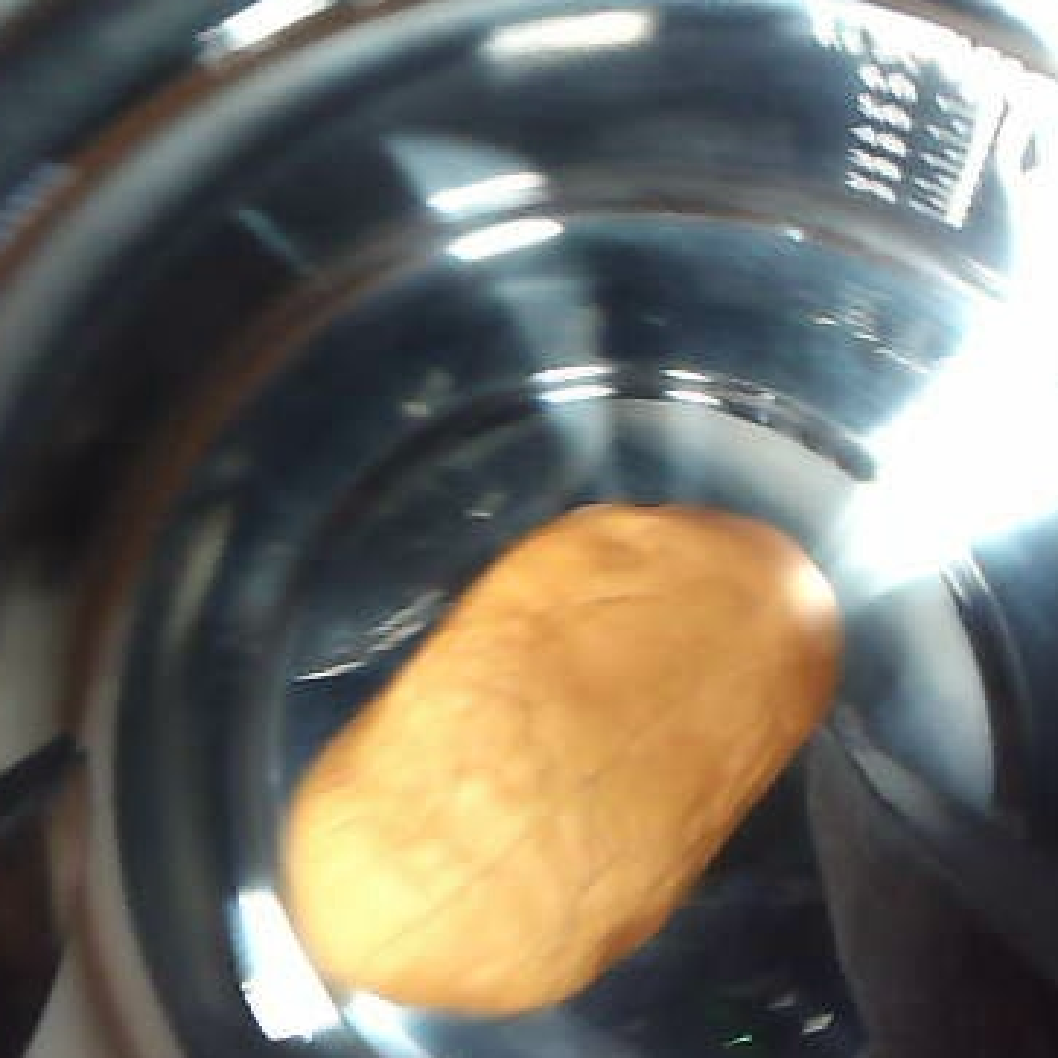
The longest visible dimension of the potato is 3.3 inches.
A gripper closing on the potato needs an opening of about 1.8 inches.
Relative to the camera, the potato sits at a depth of 6.6 inches.
